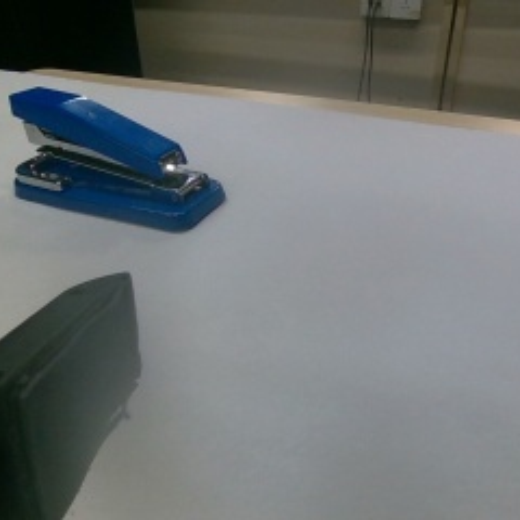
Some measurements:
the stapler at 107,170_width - 5.7cm
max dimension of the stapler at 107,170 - 12.2cm
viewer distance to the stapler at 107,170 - 27.4cm
